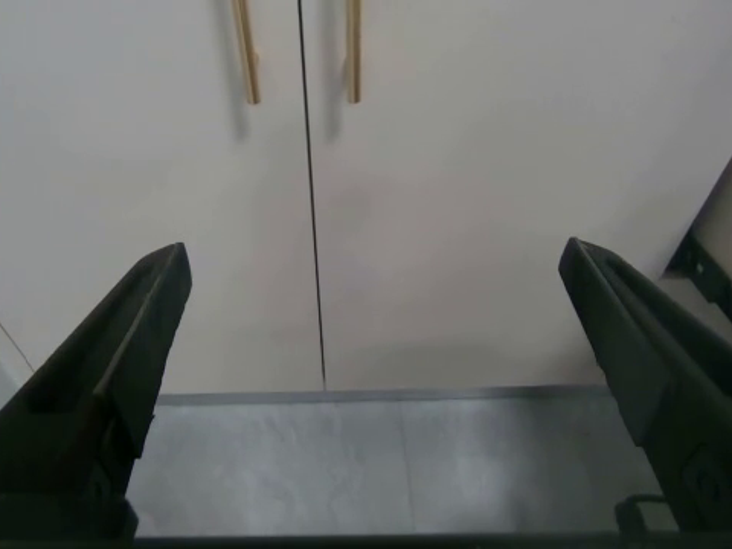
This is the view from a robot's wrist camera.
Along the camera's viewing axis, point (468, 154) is 480 millimetres out.
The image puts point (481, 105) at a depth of 446 millimetres.
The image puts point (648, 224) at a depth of 557 millimetres.
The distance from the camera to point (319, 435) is 826 millimetres.
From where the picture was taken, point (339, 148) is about 467 millimetres away.
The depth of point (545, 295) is 629 millimetres.
